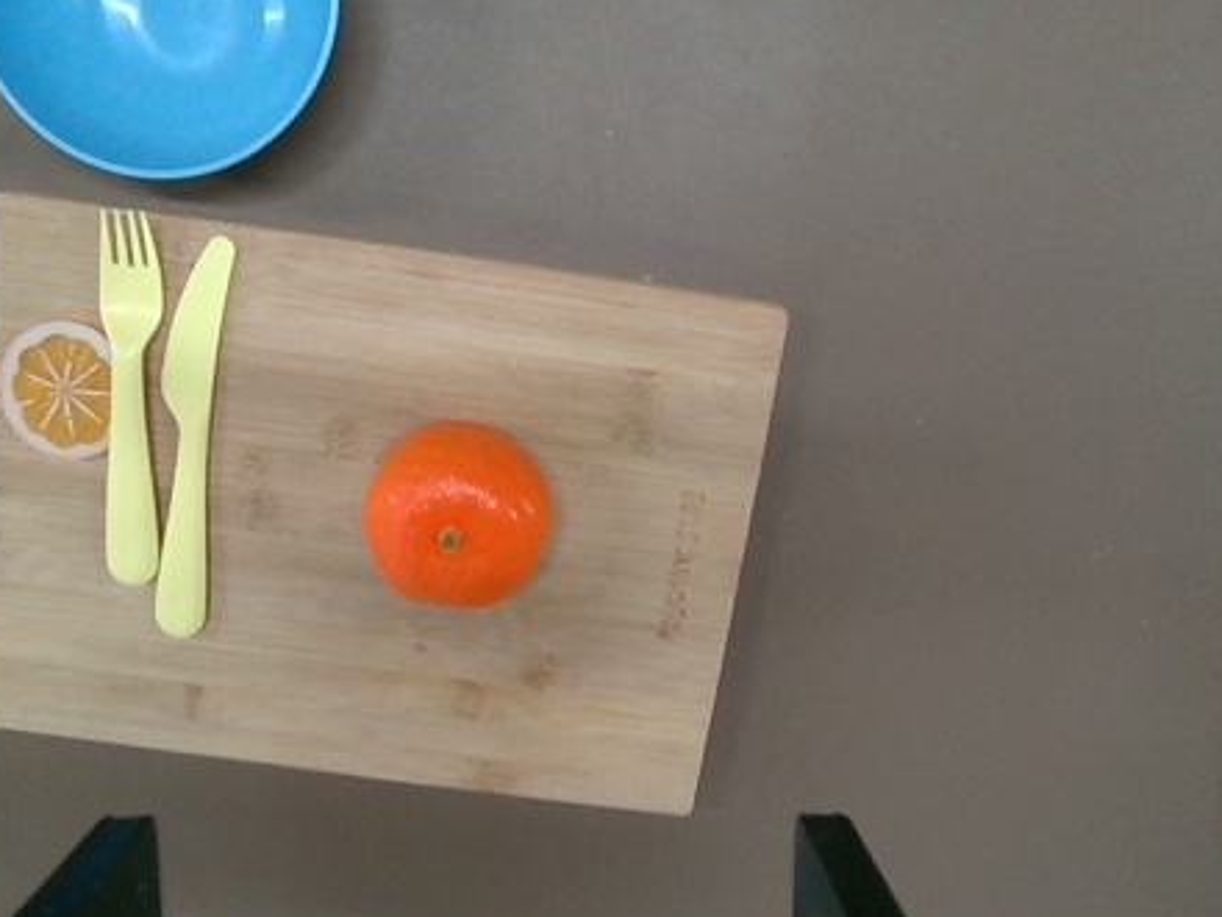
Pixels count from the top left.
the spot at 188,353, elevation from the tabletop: 1.5 cm.
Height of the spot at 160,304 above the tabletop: 1.6 cm.
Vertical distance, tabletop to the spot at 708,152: 0.0 cm.
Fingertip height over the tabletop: 31.1 cm.
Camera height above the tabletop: 45.9 cm.
